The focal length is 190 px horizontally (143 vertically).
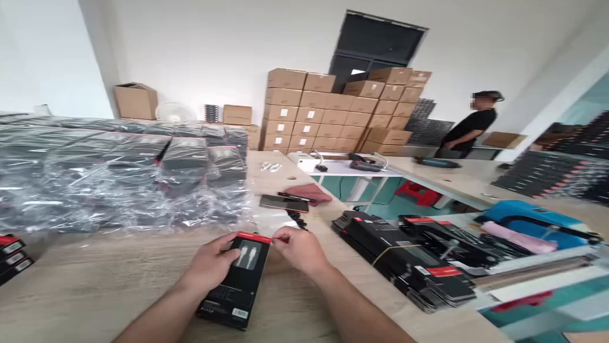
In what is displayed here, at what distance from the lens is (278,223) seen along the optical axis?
51.7 centimetres

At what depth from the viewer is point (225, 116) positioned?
216.1cm

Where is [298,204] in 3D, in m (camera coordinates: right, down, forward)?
(-0.024, 0.144, 0.625)

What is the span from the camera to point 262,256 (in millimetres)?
350

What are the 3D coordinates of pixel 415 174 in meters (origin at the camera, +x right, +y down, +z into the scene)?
(0.690, 0.028, 1.416)

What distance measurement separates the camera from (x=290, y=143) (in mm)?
2521

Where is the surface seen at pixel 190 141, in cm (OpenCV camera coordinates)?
(-26.8, -9.6, 39.1)

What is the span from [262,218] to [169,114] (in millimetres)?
1376

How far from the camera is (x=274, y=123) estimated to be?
2.29 metres

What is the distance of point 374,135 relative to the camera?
9.308 ft

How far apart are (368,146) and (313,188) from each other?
2.23 m

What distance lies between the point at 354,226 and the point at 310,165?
0.66m

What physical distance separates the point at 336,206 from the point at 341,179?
964mm

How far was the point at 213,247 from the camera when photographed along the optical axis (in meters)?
0.29

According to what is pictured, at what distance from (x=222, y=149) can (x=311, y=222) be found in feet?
1.23

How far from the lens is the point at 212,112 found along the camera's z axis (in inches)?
83.28

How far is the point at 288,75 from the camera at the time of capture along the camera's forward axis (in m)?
2.04

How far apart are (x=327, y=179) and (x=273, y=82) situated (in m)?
1.60
